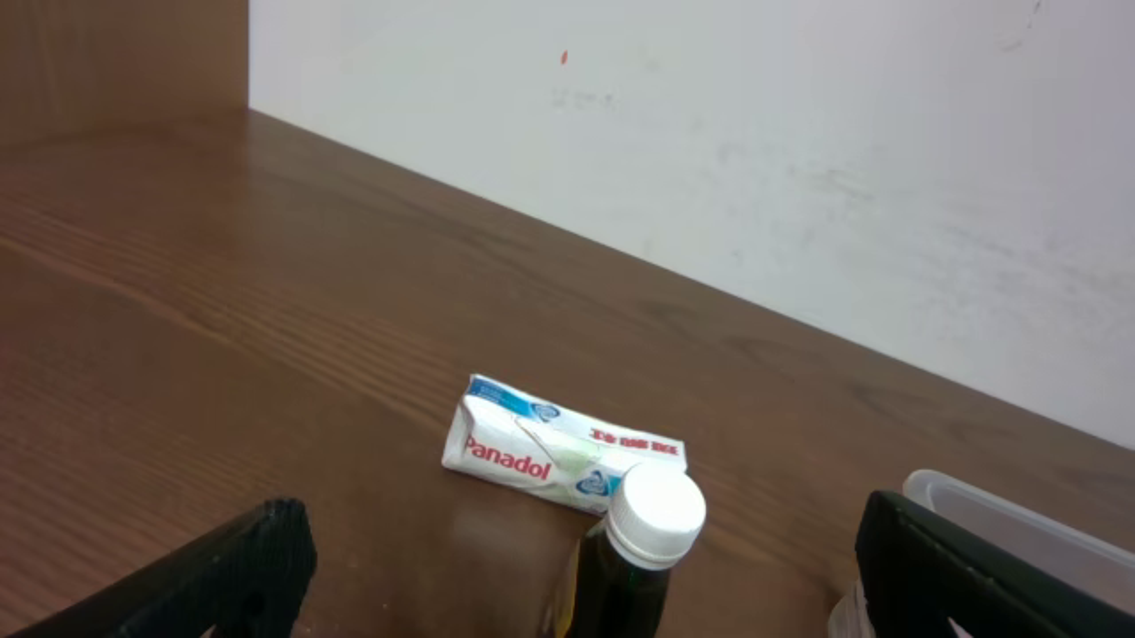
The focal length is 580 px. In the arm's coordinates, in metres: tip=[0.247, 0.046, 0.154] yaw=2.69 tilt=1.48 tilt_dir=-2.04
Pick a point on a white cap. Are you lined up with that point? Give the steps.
White cap: at (657, 514)
Spot straight below the gripper: below the picture
Offset right in the picture ~ 0.047 m
Offset up in the picture ~ 0.061 m
Picture right, in the arm's axes = (cos(yaw), sin(yaw)) = (cos(2.69), sin(2.69)) = (-0.900, 0.436)
Picture up, in the arm's axes = (-sin(yaw), cos(yaw)) = (-0.436, -0.900)
Move = offset right * picture right + offset up * picture up = 0.047 * (-0.900, 0.436) + 0.061 * (-0.436, -0.900) = (-0.069, -0.034) m
New position = tip + move = (0.247, 0.046) + (-0.069, -0.034) = (0.178, 0.012) m
Distance to move = sqrt((-0.069)**2 + (-0.034)**2) = 0.077 m
Lined up (within 0.02 m)? 0.077 >= 0.02, so no
